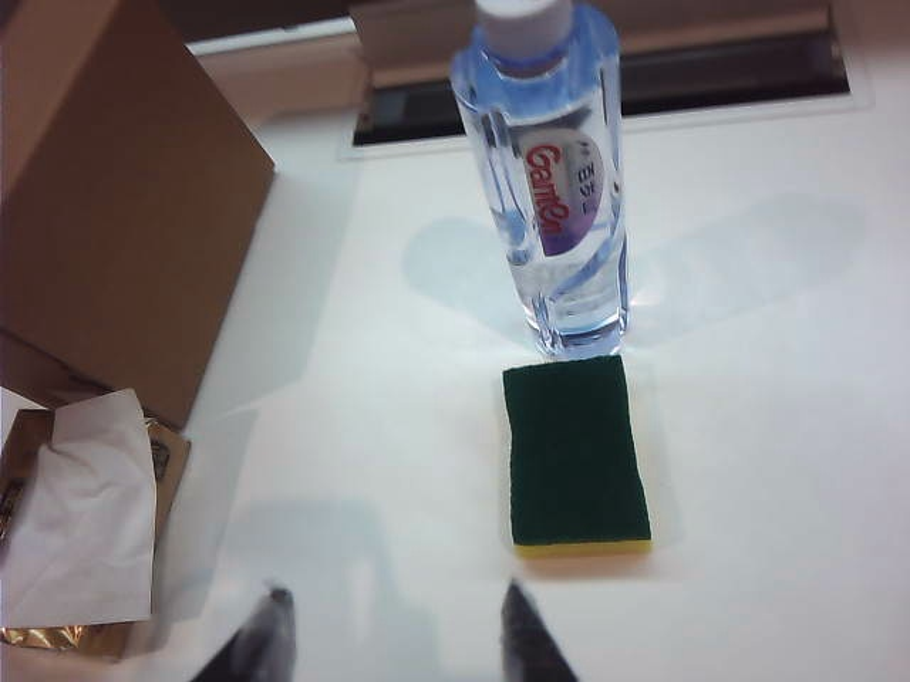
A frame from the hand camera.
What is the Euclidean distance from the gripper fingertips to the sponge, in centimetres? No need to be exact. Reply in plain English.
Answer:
Something like 26 cm.
